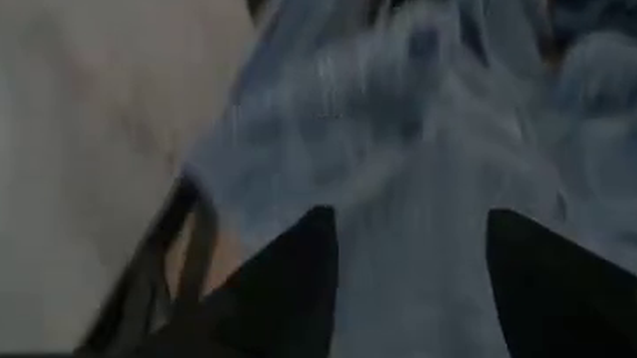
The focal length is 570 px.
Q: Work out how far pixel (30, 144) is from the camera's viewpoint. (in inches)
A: 18.6 in from the camera.
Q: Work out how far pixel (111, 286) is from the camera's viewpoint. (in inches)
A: 21.4 in from the camera.
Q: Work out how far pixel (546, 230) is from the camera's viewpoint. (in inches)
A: 3.5 in from the camera.
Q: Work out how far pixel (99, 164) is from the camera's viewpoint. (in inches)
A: 21.2 in from the camera.
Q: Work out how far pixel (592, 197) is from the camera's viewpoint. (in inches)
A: 16.7 in from the camera.
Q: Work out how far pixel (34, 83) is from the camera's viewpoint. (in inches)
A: 18.1 in from the camera.
